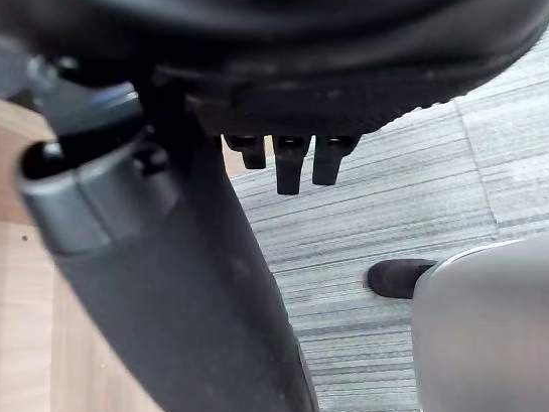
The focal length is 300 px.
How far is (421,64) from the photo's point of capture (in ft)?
0.18

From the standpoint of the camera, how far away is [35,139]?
0.41 m

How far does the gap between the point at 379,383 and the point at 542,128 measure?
0.53 m

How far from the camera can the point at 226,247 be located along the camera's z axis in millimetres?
67

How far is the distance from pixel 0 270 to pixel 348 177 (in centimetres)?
75.5

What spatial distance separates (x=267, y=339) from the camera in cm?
7.8

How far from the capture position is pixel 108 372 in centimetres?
66.1

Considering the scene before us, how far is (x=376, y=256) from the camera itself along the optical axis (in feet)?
1.92

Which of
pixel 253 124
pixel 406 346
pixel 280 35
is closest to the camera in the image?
pixel 280 35

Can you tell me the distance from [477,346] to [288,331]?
13.5cm

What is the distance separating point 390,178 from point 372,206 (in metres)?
0.06

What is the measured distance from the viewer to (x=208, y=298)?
0.213 ft

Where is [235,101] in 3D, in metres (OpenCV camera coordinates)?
(-0.008, -0.020, 0.059)

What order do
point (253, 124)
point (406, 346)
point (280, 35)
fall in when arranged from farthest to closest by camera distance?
1. point (406, 346)
2. point (253, 124)
3. point (280, 35)

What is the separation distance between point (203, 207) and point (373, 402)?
0.62 m

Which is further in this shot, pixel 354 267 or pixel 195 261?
pixel 354 267

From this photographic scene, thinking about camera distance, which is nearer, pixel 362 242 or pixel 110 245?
pixel 110 245

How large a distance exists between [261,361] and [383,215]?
1.841 feet

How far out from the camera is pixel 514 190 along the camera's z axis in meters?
0.53

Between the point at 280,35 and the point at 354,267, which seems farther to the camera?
the point at 354,267

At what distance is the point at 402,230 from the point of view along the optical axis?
0.58 m

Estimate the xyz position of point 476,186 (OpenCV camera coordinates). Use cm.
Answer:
(36.3, -3.4, 54.7)

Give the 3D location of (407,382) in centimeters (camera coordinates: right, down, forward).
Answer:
(22.9, 30.3, 52.8)
